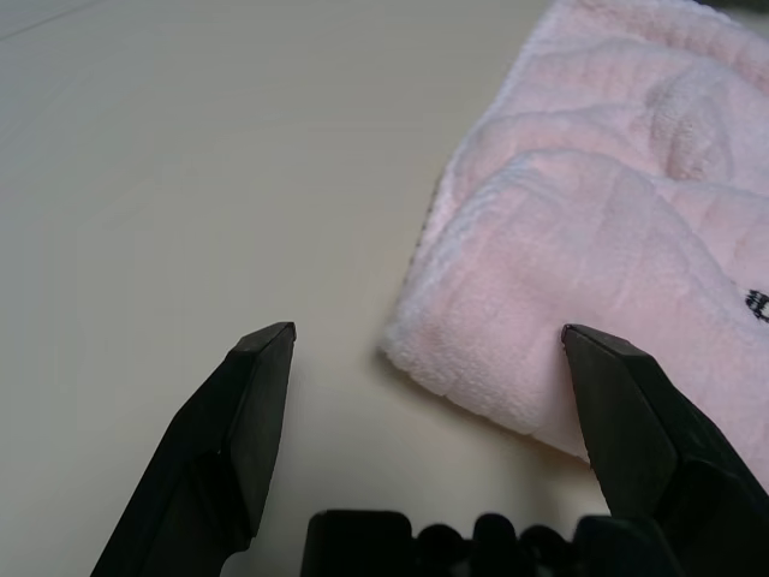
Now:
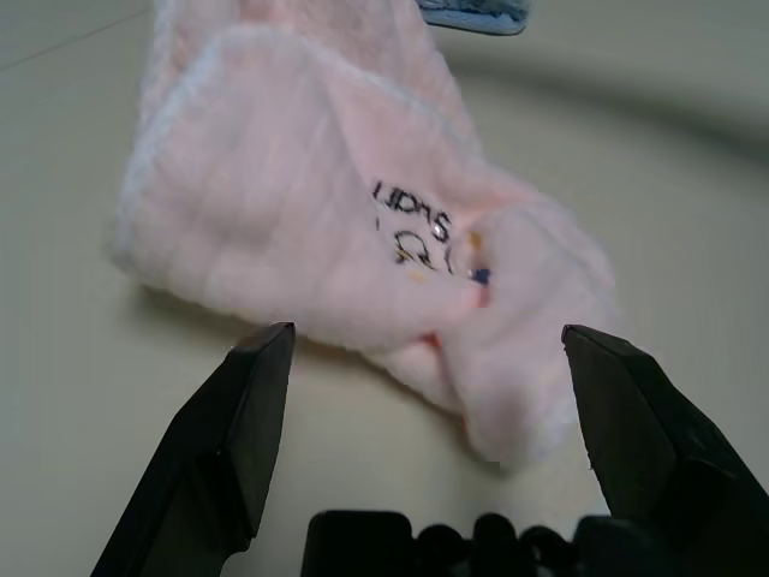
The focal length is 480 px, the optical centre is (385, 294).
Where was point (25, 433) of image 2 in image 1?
[197, 292]
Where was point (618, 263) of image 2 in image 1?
out of view
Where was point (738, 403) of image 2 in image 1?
out of view
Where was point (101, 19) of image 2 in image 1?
out of view
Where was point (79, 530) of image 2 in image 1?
hidden
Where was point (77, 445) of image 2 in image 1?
[243, 309]
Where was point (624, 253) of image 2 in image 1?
out of view
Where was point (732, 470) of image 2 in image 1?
on the gripper
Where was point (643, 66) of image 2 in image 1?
out of view
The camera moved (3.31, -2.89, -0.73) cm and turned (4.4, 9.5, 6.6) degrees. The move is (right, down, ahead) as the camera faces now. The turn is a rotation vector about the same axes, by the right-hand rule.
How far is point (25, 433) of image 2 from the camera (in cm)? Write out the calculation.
Same point in image 1: (197, 292)
Lens distortion: small
Corrected for the turn = (197, 292) rotated by (-4.4, -9.5, -6.6) degrees = (100, 359)
Shift in x = 100 - 25 = 75 px
Pixels from centre = 100 - 385 = -285 px
Depth = (focal length · move right - pixels from centre · move ahead) / shift = (480 · 3.31 - (-285) · (-0.73)) / 75 = (1588.8 - 208.05) / 75 = 1380.75 / 75 = 18.4 cm
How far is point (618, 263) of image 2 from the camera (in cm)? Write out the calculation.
Same point in image 1: out of view, so can't triangulate
Depth by eye ≈ 25.2 cm
